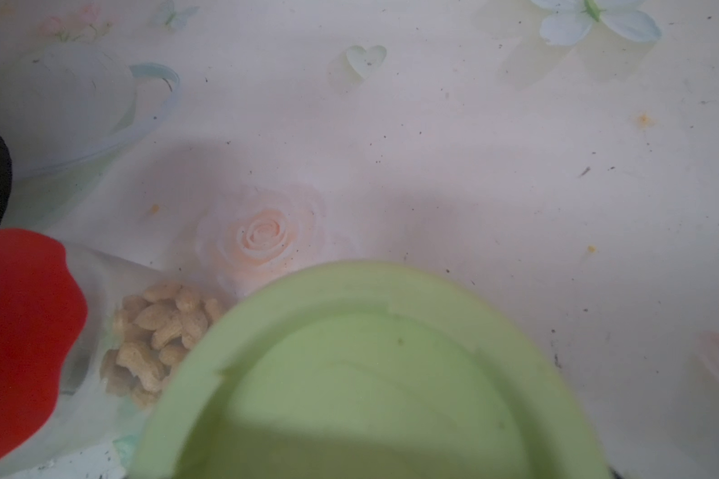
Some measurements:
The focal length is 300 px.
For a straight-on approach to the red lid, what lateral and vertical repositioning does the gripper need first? 9.7 cm left, 3.4 cm up
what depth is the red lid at roughly 8.2 cm
